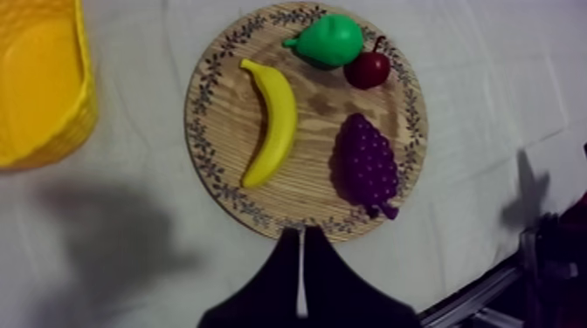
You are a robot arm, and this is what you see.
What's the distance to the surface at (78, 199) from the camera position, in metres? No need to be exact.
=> 0.35 m
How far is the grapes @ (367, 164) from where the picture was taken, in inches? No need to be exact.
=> 15 in
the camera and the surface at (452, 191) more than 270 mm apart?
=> yes
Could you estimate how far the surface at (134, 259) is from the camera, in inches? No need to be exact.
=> 14 in
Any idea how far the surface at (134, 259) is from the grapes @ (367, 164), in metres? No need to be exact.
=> 0.30 m
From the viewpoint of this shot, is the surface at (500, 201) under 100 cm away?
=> yes
